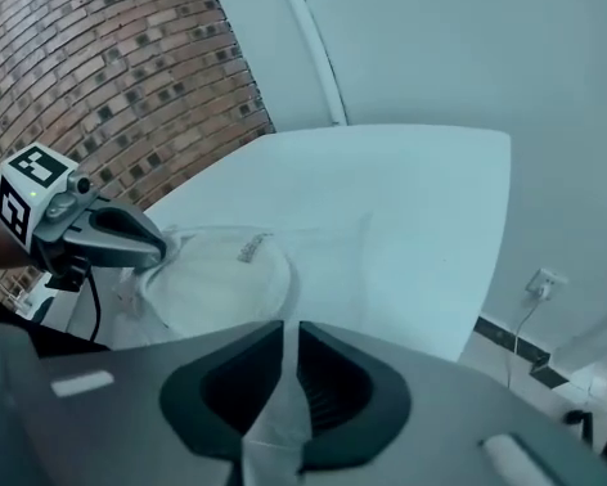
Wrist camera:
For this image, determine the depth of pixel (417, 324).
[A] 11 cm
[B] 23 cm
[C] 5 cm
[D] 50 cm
[A]
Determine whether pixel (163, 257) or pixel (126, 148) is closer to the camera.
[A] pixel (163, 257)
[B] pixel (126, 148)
[A]
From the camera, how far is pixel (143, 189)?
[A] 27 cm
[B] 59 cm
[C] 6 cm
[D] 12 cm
[B]
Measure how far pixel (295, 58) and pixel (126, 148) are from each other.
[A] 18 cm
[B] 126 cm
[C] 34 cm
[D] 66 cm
[D]
